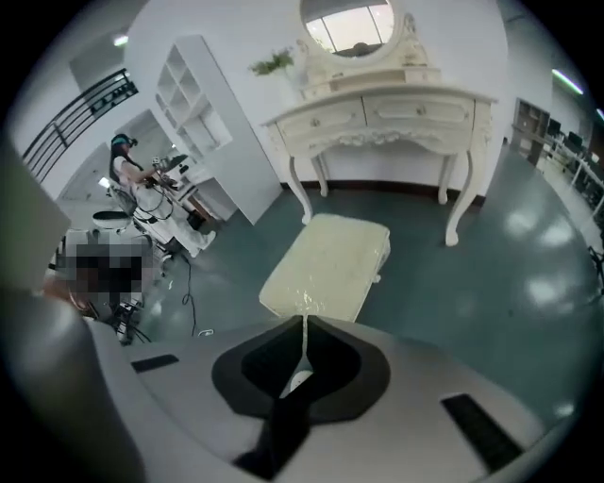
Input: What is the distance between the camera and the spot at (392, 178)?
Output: About 37.5 inches.
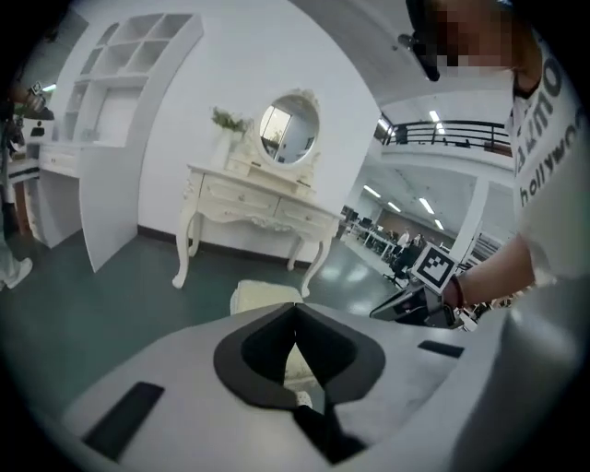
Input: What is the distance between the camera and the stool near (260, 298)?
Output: About 18.4 inches.
